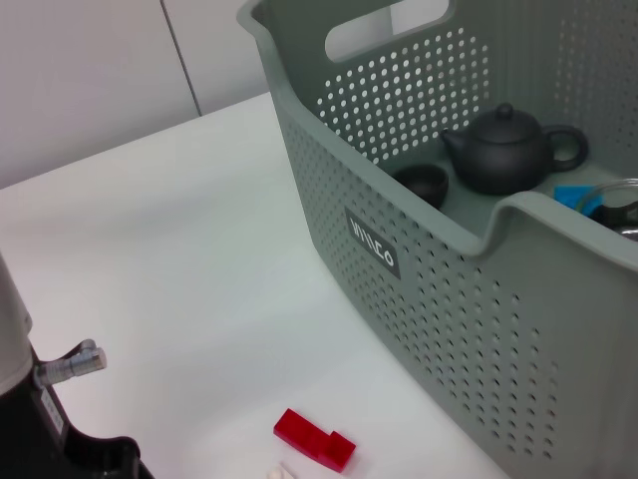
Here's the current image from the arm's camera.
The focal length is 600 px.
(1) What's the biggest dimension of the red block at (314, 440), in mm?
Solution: My estimate is 50 millimeters.
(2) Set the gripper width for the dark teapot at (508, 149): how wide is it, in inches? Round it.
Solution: That'd be about 4 inches.
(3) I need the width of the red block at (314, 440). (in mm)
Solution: 17 millimeters or so.
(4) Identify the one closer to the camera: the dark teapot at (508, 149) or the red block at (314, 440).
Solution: The red block, it seems.
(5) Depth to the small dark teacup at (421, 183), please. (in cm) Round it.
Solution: The camera is 51 centimeters from the small dark teacup at (421, 183).
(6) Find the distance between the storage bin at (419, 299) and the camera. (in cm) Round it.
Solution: Depth: 31 centimeters.
